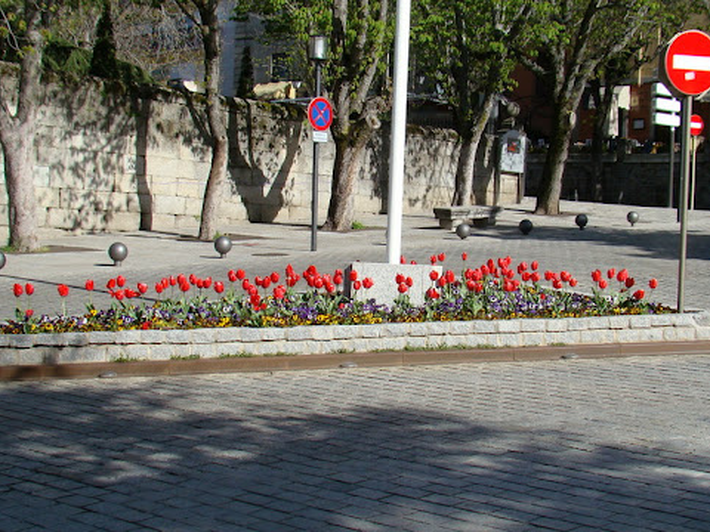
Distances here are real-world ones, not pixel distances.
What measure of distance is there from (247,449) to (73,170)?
1593 centimetres

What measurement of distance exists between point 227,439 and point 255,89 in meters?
38.2

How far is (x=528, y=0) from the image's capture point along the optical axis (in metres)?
25.0

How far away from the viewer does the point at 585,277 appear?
14.7 m

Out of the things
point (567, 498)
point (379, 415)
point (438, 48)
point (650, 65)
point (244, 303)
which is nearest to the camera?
point (567, 498)

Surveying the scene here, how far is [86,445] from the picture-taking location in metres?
5.74

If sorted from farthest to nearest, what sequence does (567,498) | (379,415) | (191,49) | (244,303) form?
(191,49) → (244,303) → (379,415) → (567,498)

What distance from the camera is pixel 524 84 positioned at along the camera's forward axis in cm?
5257

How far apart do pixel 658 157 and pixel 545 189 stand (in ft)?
47.9

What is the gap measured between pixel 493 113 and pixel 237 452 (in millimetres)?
28876

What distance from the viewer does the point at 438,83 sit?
36855 mm

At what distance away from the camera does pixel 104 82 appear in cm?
2098

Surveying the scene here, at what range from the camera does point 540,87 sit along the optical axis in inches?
2033

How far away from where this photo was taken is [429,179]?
103ft

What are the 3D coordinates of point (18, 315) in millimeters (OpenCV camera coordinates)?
(-2687, 396, 8150)

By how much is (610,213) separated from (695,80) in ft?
72.3

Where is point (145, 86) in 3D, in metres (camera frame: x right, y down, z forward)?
(-4.53, -3.89, 21.99)

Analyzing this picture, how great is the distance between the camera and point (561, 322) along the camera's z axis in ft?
30.4

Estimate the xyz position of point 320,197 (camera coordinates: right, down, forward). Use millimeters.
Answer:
(-915, -1817, 26671)

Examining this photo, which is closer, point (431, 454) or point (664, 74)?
point (431, 454)

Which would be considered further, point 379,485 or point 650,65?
point 650,65

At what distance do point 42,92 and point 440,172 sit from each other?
14.9 m

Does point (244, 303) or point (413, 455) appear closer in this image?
point (413, 455)
